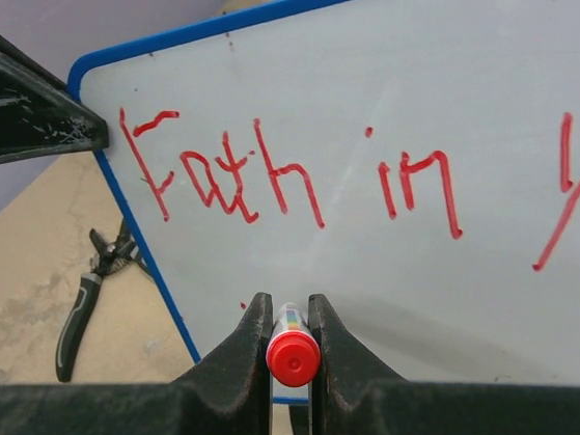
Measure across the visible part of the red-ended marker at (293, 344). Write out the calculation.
Actual size ≈ 1.1 cm
Endpoints: (266, 359), (311, 336)
Apparent size = √((311 − 266)² + (359 − 336)²) = 51 px
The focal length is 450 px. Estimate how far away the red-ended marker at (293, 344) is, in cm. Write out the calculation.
Distance from the camera = focal length × actual size / apparent size = 450 × 1.1 / 51 = 9.7 cm
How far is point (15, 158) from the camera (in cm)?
19.0
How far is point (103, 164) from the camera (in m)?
0.214
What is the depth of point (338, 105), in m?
0.169
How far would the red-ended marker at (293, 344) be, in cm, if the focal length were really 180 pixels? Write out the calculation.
Distance from the camera = focal length × actual size / apparent size = 180 × 1.1 / 51 = 3.9 cm
